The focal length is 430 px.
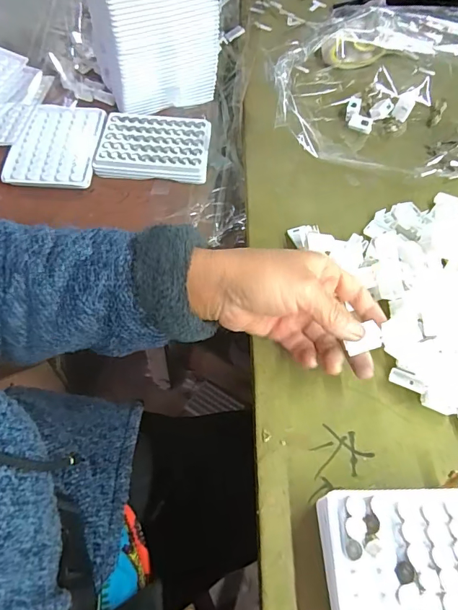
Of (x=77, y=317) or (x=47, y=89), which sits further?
(x=47, y=89)

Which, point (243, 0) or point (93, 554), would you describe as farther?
point (243, 0)

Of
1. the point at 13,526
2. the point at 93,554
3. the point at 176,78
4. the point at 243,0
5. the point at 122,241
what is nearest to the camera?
the point at 13,526

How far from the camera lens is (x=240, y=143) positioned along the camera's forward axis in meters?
0.494

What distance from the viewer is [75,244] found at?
0.309 metres

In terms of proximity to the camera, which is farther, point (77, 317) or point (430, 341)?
point (430, 341)

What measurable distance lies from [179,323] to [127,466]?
0.667ft

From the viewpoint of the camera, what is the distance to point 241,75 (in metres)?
0.530

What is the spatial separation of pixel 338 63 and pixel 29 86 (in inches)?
15.74

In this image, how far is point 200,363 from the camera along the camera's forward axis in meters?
1.035

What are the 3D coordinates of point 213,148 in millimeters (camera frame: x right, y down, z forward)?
(-19, -195, 509)

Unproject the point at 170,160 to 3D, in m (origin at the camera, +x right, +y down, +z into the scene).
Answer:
(-0.066, -0.169, 0.479)

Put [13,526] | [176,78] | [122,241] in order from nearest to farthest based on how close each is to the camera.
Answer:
[13,526] < [122,241] < [176,78]

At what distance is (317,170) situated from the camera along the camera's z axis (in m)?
0.458

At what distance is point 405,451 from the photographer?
1.066 ft

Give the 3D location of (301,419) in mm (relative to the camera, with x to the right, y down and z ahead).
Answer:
(57, 85, 333)

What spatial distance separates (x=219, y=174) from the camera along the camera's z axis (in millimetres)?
482

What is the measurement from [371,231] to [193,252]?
0.212 m

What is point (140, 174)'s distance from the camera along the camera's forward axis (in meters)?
0.484

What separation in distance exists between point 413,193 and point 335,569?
13.89 inches

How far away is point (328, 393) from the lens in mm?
343

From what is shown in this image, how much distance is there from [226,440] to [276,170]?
0.314m

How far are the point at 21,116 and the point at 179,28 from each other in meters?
0.216
